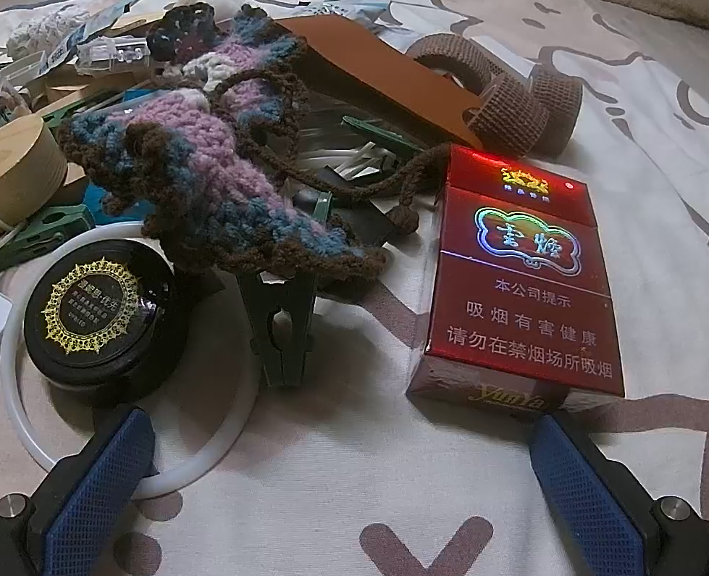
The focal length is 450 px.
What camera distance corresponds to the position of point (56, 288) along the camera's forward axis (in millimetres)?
108

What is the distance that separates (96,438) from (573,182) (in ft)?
0.541

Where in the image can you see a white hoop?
[200, 469]

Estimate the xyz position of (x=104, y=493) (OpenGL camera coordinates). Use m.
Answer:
(-0.050, -0.042, -0.074)

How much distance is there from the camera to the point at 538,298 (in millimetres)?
109

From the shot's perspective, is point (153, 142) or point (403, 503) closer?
point (153, 142)

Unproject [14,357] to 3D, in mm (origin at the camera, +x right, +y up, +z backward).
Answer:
(-104, -22, -107)

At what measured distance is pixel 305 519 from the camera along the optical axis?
8.8 cm

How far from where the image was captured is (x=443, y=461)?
0.099m

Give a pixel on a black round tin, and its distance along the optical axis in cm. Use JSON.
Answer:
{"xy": [99, 314], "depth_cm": 10.4}

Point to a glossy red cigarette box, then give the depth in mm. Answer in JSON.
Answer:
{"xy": [523, 293], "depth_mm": 109}

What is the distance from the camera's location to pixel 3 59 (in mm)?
301

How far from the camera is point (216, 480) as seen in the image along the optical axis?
0.305 feet

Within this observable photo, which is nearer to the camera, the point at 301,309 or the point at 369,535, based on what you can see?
the point at 369,535

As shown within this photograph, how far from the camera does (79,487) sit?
0.068 metres

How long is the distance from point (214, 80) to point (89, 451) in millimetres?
121

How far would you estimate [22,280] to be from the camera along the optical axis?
127 mm

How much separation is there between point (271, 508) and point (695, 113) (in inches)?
15.13

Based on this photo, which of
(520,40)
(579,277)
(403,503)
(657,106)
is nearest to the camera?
(403,503)

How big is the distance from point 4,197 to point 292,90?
11.3cm
